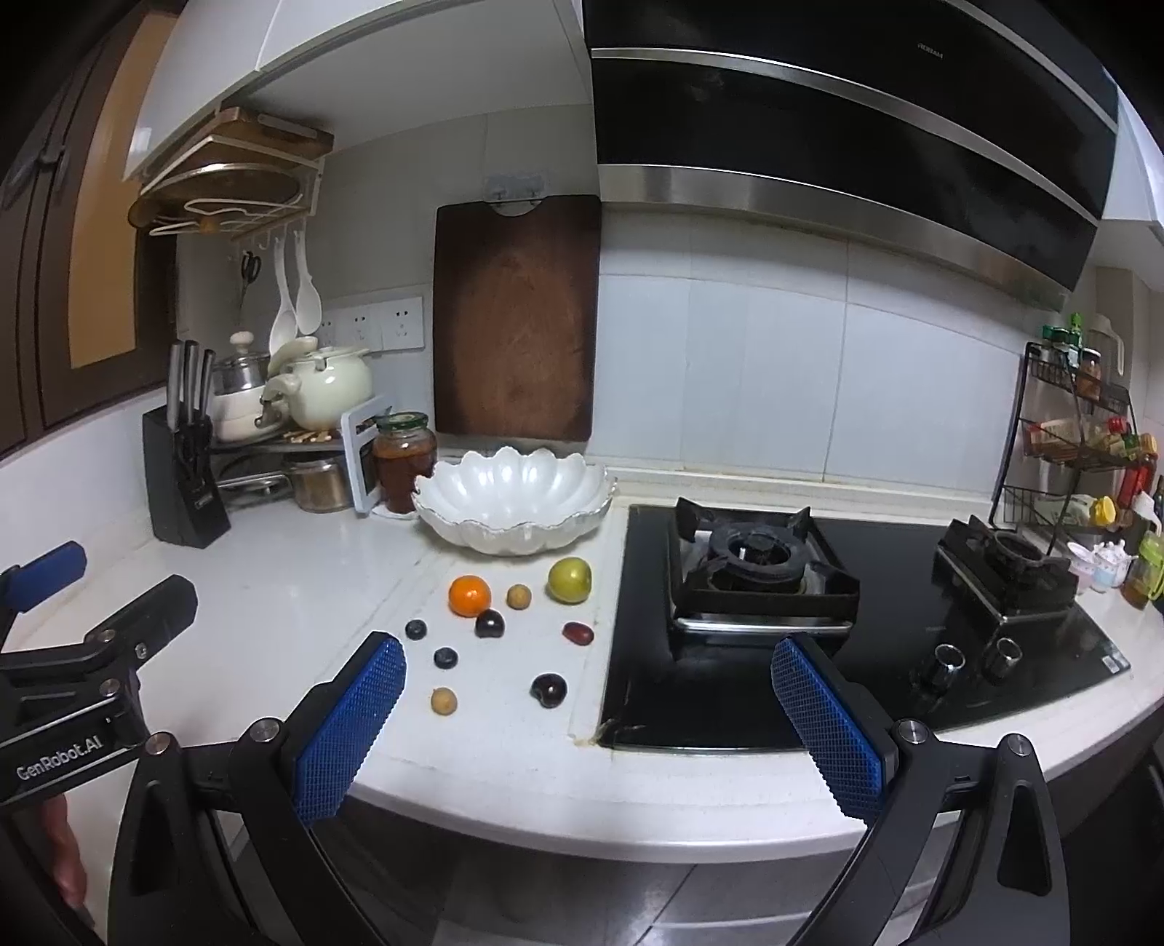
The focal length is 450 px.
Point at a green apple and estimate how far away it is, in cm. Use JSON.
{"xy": [569, 581], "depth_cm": 46.0}
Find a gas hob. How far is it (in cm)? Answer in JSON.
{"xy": [757, 568], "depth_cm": 45.6}
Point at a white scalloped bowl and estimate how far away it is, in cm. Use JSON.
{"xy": [513, 503], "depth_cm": 69.9}
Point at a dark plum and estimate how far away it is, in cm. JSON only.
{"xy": [489, 624], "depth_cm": 41.6}
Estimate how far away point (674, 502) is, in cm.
72.3
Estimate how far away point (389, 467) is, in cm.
63.0
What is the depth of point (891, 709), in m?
0.31
